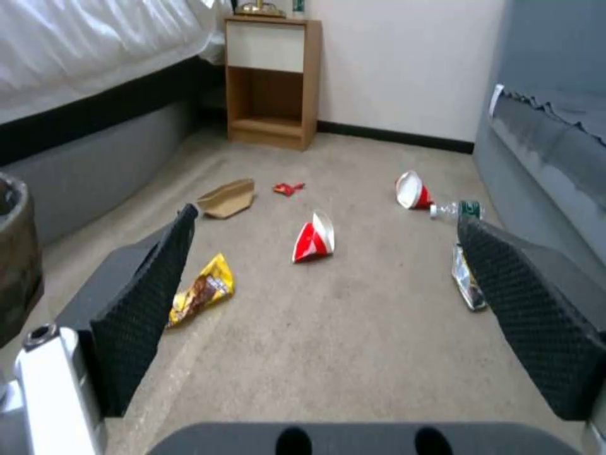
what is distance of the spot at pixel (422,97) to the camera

58.0 in

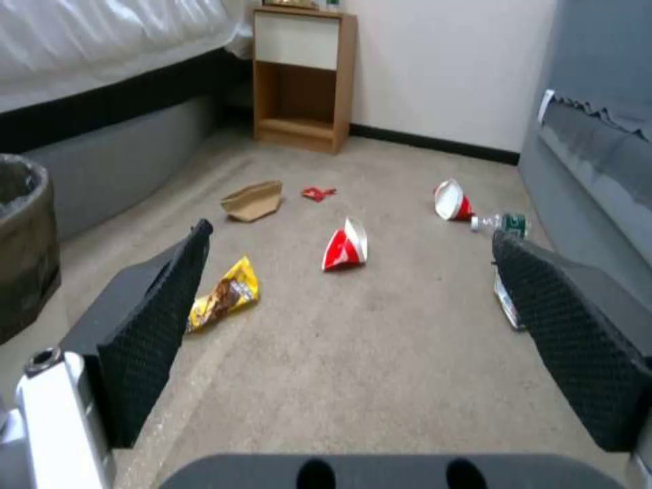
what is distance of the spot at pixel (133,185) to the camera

37.9 in

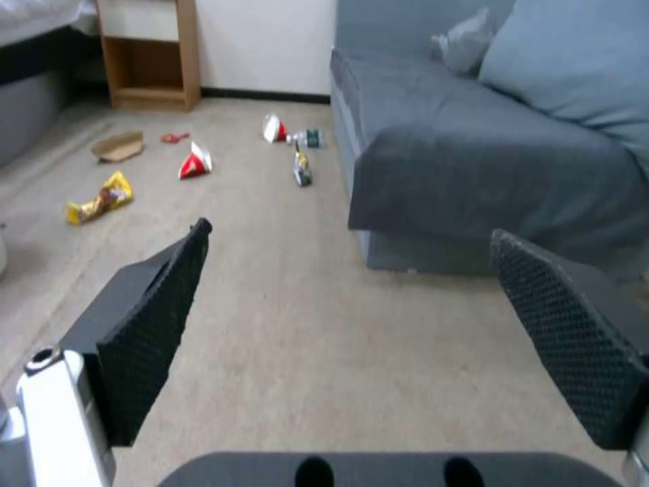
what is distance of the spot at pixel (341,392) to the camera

22.0 in

